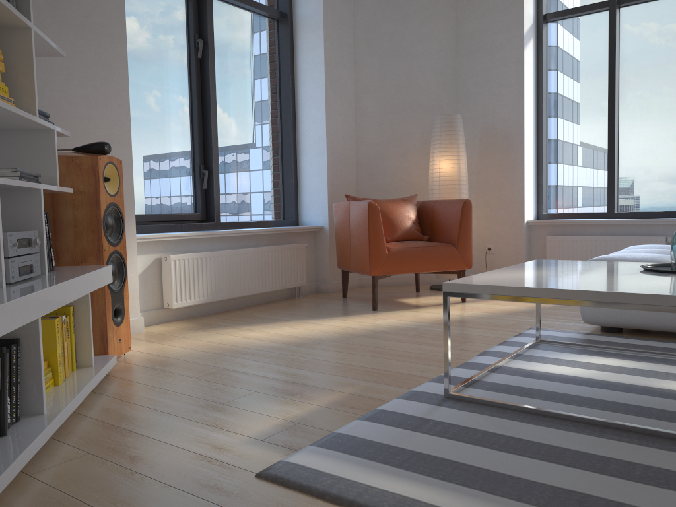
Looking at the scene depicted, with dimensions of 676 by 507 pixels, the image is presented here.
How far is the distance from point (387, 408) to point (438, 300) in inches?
104

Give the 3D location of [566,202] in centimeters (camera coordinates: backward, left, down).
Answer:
(-551, -215, -48)

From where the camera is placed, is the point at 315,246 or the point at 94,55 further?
the point at 315,246

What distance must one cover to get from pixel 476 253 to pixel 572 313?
5.61 feet

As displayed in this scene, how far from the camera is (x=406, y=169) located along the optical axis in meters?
5.56

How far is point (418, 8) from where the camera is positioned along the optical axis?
18.0 ft

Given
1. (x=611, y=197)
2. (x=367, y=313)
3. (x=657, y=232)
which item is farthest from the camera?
(x=611, y=197)

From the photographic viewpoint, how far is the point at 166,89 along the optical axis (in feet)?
14.1

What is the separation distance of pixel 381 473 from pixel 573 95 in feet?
15.8

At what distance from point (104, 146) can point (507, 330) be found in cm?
241

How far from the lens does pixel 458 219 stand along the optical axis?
174 inches

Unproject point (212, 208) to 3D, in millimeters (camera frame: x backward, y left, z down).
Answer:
(-4556, 974, -347)

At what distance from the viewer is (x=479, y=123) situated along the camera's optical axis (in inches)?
215

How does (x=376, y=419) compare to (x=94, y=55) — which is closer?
(x=376, y=419)

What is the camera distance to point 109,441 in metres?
1.87

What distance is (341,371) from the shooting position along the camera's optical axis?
2.62 m

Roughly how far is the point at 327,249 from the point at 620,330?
258cm

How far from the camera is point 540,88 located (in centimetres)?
545

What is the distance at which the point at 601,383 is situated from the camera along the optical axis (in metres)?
2.31

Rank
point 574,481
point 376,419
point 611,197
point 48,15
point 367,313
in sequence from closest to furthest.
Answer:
1. point 574,481
2. point 376,419
3. point 48,15
4. point 367,313
5. point 611,197

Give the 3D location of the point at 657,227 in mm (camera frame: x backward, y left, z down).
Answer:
(-4789, -2616, -213)

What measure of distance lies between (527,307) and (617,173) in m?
1.88

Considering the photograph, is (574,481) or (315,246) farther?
(315,246)
